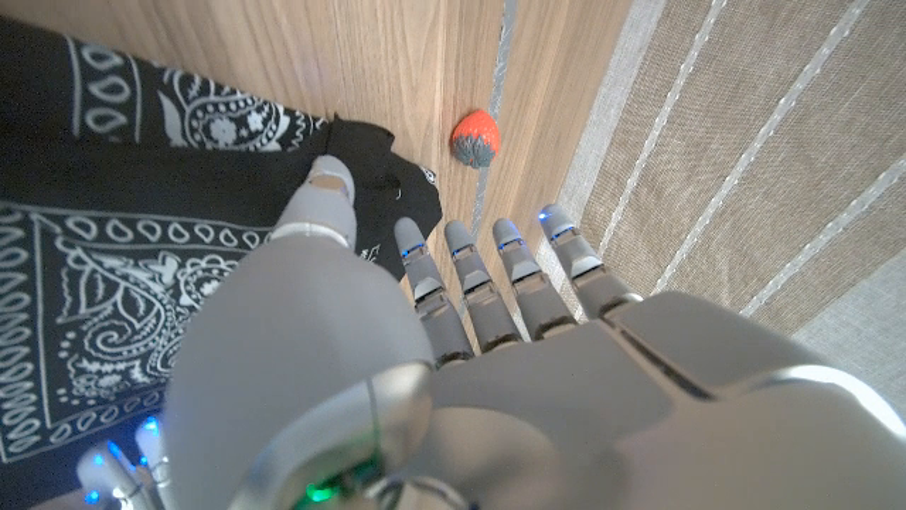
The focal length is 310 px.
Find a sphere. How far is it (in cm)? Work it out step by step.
Pixel: (476, 138)
Opposite edges: (455, 124), (498, 153)
Apparent span = √((498 − 455)² + (153 − 124)²) = 52 px
Physical span ≈ 4.3 cm
Depth = focal length × physical span / apparent span = 310 × 4.3 / 52 = 25.6 cm
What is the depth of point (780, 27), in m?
0.323
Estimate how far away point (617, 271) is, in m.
0.570
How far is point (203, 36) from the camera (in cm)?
13.2
